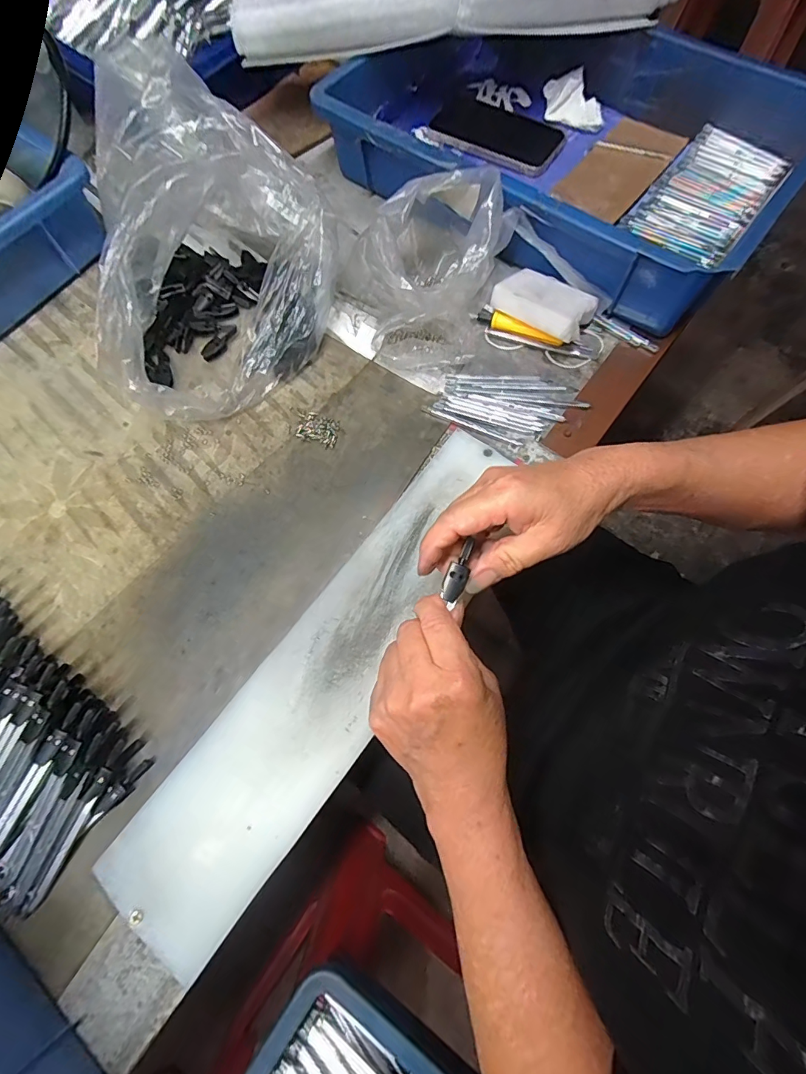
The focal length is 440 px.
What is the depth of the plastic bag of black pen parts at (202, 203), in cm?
38.3
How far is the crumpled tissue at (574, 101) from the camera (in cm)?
50.5
